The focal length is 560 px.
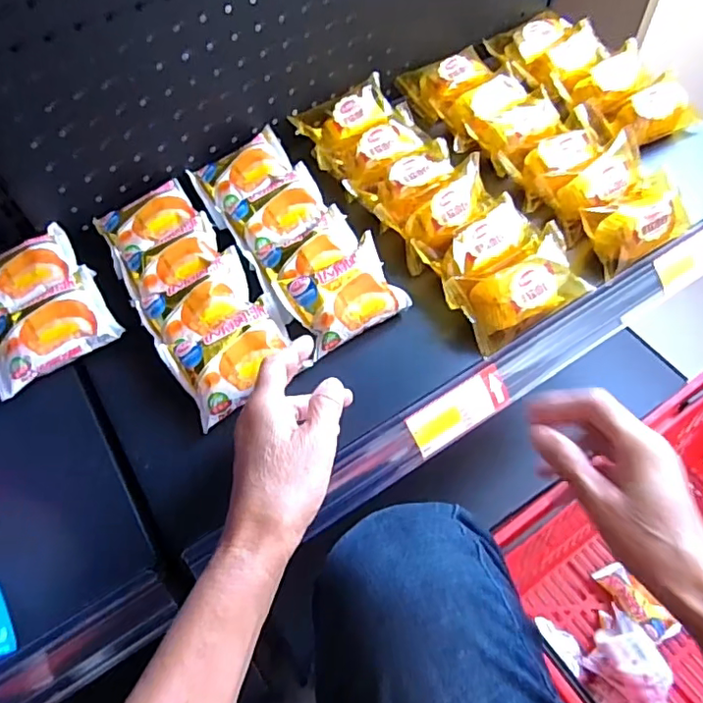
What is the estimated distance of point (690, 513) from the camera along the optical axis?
13.53 inches

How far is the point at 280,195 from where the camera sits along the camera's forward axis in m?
0.546

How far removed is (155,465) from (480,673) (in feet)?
0.913

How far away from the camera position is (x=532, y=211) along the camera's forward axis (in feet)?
1.847

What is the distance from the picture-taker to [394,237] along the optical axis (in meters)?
0.540

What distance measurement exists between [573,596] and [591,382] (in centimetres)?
32.1

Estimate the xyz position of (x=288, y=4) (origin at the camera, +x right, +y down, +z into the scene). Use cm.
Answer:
(-5.9, -32.1, 52.1)

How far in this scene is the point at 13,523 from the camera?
0.438 meters

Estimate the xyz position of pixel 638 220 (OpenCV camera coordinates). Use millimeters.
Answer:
(254, -116, 499)

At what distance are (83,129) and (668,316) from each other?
3.389 feet

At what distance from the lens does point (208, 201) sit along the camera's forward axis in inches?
22.75

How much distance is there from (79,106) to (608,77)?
0.529 meters

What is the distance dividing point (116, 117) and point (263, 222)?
158 mm

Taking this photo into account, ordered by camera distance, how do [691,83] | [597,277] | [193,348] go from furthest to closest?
[691,83] → [597,277] → [193,348]

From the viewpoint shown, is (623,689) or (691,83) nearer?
(623,689)

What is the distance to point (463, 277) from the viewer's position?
49.3 cm

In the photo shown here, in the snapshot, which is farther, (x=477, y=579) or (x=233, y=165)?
(x=233, y=165)

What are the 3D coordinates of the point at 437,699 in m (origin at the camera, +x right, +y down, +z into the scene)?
(0.048, 0.194, 0.315)

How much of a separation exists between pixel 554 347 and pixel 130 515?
38.1 cm

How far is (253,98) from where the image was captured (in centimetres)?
57.5

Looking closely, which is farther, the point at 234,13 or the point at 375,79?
the point at 375,79

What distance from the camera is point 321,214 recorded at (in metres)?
0.544

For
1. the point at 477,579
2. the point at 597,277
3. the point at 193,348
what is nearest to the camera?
the point at 477,579
